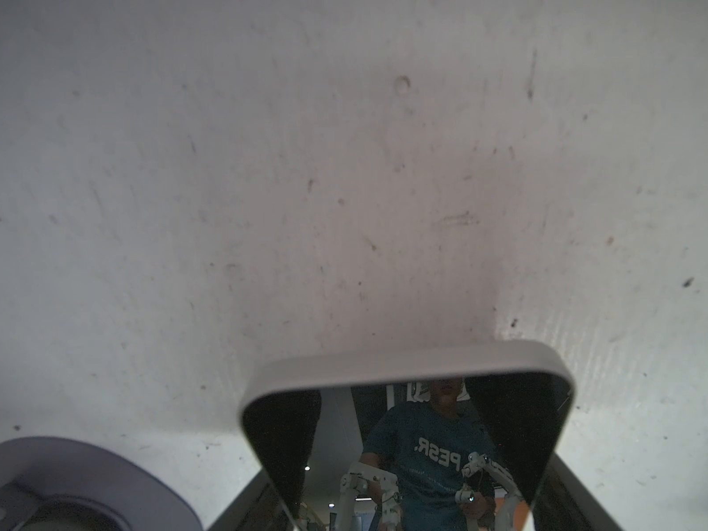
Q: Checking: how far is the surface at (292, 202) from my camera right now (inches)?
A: 3.2 in
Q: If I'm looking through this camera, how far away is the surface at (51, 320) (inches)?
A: 3.9 in
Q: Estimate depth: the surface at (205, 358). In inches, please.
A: 3.9 in
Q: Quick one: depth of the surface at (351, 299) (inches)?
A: 3.4 in
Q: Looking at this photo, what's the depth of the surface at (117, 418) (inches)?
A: 4.2 in
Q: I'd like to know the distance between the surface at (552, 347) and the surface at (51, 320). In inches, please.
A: 5.9 in
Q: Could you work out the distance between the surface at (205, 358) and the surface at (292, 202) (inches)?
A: 2.1 in
